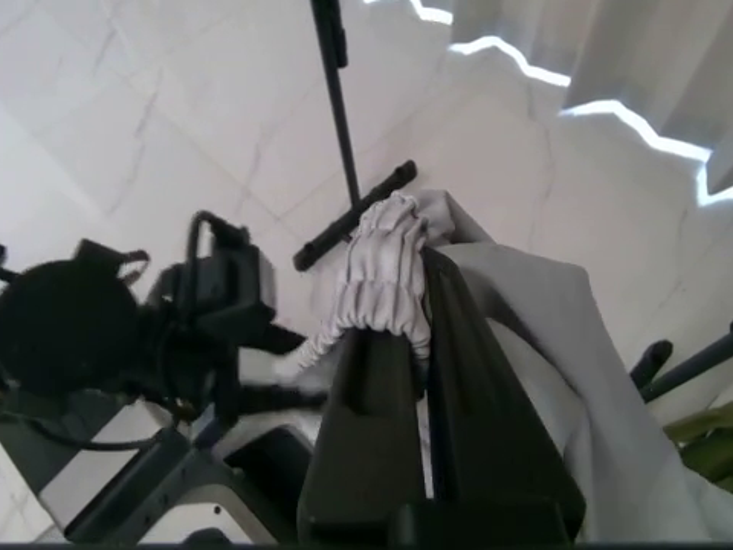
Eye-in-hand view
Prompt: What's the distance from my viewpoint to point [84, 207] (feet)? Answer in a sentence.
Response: Point [84, 207] sits about 4.4 ft away.

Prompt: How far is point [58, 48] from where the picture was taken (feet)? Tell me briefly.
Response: 5.5 ft or so.

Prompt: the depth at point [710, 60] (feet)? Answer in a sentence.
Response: Its depth is about 3.4 ft.

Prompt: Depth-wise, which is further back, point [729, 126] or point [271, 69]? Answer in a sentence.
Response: Point [271, 69] is farther.

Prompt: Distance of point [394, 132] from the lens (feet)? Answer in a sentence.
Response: I'd estimate 4.5 ft.

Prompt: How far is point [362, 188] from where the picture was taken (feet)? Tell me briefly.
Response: 4.2 ft from the camera.

